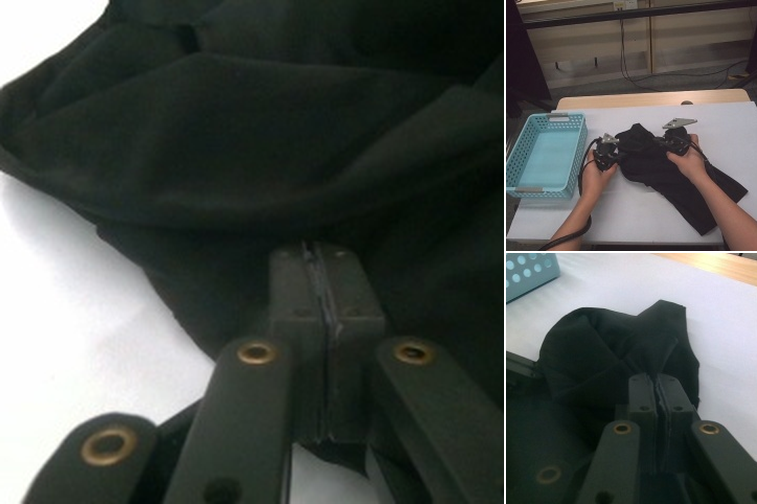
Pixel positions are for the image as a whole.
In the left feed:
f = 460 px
distance from camera to the dark cloth @ (406, 158) (cm): 11.0
point (490, 454) z distance from camera (cm): 4.9
point (236, 394) camera range (cm): 6.1
farther of point (429, 299) and point (122, 473): point (429, 299)
lens-to-point (168, 343) distance (cm): 11.0
